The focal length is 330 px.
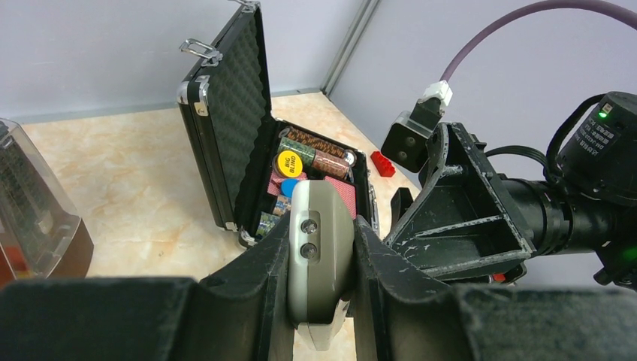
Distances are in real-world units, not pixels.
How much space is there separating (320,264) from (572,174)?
0.207 m

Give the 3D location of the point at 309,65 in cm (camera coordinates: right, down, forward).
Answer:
(-3.8, -29.6, 83.3)

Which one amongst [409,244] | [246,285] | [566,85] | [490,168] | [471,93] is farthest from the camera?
[471,93]

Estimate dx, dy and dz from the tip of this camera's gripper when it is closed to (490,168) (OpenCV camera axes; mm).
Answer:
(102, -27, 49)

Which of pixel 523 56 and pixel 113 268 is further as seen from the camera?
pixel 523 56

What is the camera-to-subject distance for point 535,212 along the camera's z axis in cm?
21.2

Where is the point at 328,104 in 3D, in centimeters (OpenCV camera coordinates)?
(1.3, -20.2, 86.1)

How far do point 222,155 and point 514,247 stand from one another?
29.4 cm

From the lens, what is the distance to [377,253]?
3.81 inches

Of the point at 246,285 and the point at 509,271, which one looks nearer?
the point at 246,285

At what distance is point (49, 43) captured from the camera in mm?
427

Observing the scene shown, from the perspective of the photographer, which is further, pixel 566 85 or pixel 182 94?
pixel 566 85

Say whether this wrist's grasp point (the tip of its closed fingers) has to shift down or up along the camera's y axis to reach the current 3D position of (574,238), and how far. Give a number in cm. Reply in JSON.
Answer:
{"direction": "down", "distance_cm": 2.1}

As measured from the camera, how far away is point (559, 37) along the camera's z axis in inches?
22.36

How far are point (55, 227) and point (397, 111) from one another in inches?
28.21

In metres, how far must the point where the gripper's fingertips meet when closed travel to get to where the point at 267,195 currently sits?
0.377

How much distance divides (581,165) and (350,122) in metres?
0.655

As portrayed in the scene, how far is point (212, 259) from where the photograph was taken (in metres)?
0.432

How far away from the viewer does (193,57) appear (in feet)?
1.933

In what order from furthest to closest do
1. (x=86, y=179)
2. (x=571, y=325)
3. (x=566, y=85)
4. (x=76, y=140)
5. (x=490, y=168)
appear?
(x=566, y=85) → (x=76, y=140) → (x=86, y=179) → (x=490, y=168) → (x=571, y=325)

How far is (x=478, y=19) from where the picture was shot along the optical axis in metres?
0.645

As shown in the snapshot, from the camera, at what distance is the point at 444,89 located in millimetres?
277

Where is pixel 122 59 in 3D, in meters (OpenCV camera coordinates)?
(-0.317, -0.190, 0.506)

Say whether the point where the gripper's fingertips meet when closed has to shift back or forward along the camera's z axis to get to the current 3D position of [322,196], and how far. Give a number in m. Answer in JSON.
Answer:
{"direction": "back", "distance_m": 0.041}

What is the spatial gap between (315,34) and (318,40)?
0.028m

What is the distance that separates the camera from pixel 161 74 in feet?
1.877

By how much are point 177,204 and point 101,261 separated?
12.0 cm
